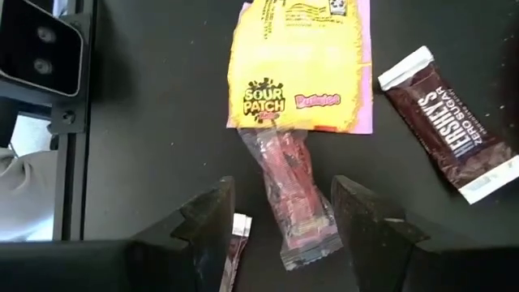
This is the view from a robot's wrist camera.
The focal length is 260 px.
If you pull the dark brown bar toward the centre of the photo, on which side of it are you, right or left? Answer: Left
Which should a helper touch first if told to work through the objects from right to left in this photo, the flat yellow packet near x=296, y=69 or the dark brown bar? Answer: The dark brown bar
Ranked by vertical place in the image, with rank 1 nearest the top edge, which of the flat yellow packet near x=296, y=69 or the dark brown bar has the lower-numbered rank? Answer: The flat yellow packet
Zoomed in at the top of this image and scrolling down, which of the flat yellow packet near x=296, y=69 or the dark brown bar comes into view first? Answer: The flat yellow packet
